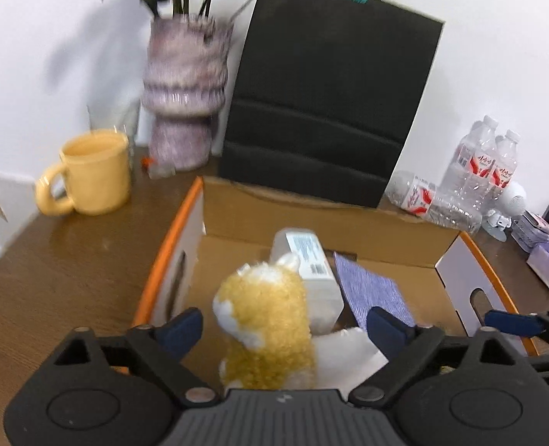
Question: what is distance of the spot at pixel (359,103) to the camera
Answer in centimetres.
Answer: ~36.2 centimetres

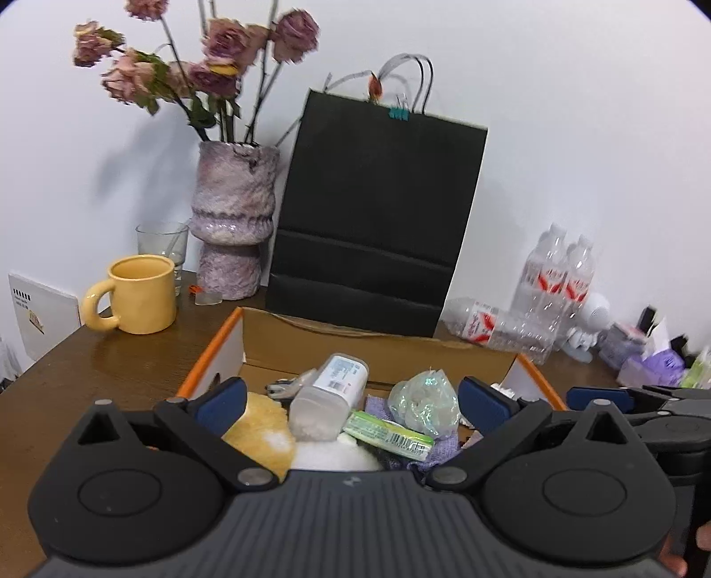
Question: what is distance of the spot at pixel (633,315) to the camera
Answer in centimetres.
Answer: ~58.0 centimetres

